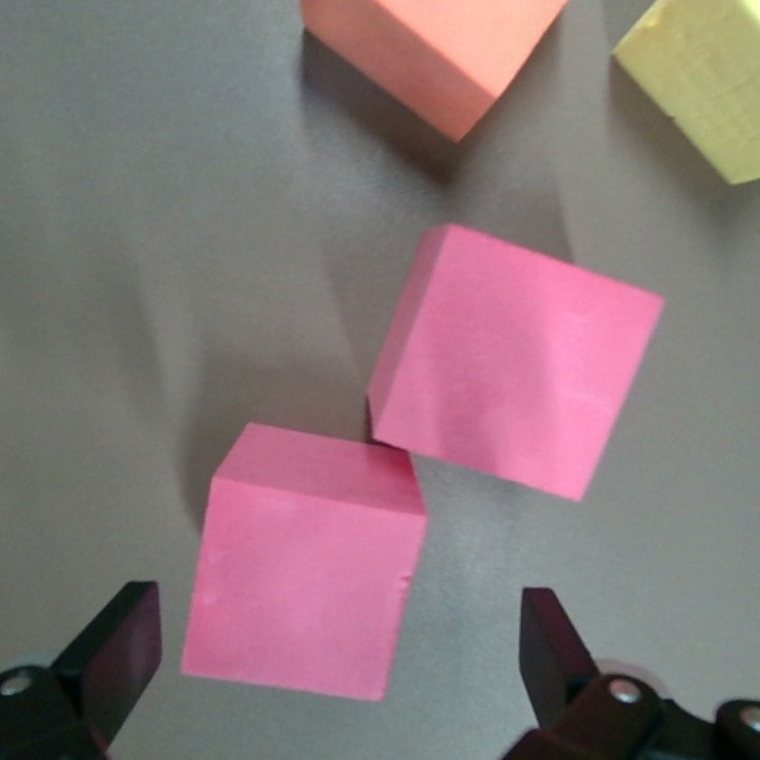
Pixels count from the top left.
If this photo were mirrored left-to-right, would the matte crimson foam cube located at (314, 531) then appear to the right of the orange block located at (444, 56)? Yes.
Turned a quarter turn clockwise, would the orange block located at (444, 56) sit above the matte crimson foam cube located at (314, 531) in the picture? No.
